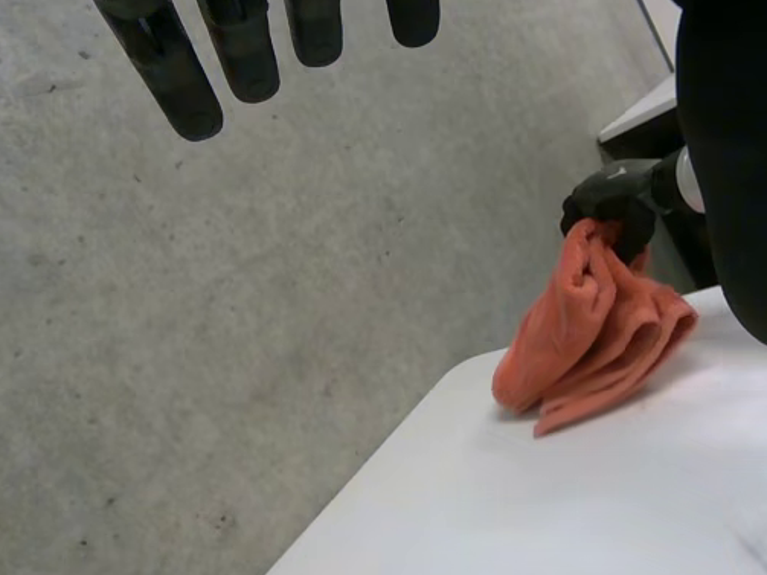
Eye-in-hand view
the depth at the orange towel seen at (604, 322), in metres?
Around 0.590 m

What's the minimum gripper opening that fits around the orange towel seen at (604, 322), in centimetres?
Around 13.2 cm

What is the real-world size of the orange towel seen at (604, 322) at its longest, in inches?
Around 8.3 in

